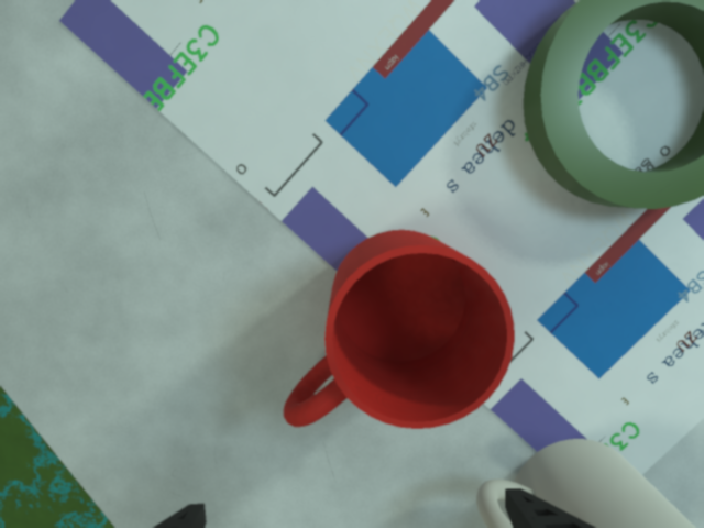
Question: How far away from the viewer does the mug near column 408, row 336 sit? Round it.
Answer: 27 centimetres

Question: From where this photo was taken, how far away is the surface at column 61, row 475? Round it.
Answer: 125 centimetres

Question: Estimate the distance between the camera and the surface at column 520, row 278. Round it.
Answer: 27 centimetres

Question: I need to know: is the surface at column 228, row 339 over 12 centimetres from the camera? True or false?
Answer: True

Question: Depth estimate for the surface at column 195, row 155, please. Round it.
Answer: 26 centimetres

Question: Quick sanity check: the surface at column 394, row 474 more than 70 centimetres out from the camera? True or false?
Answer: False

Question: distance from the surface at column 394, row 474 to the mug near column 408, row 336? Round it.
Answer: 8 centimetres

